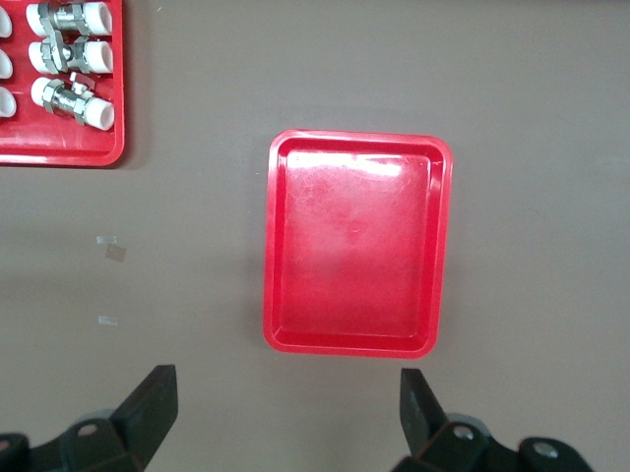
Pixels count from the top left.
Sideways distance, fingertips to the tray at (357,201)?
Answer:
right: 76 mm
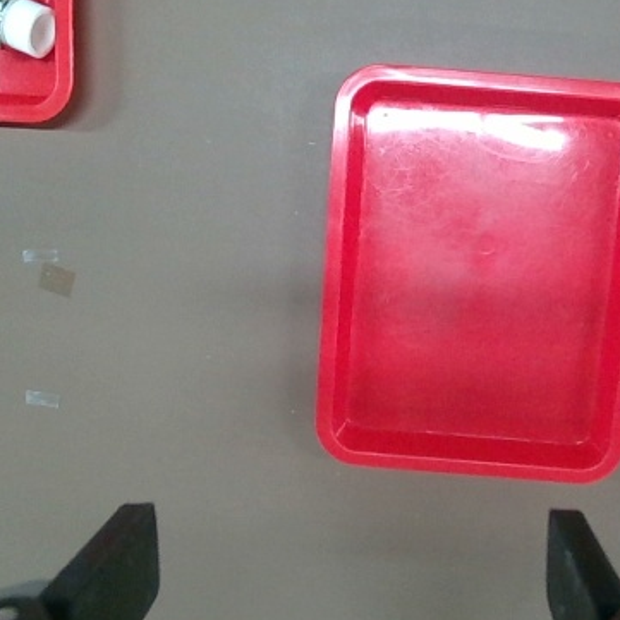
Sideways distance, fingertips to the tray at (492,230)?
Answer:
right: 90 mm
